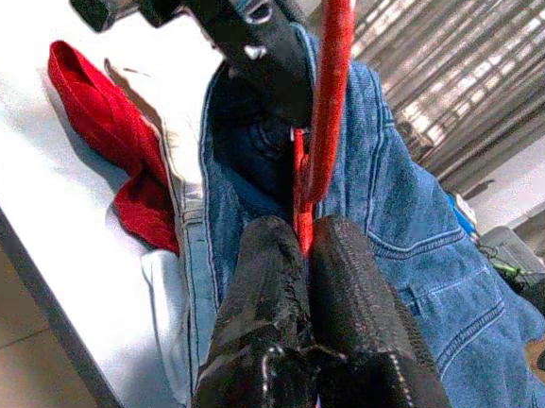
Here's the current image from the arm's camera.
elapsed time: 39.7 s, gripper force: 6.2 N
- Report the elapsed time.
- The elapsed time is 39.7 s.
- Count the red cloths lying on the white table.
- There is one red cloth on the table.
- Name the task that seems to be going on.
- Sorting or handling laundry
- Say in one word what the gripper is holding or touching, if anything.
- Denim
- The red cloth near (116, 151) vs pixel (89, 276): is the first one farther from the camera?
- Yep.
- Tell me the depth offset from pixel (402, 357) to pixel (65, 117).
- Roughly 0.236 m.
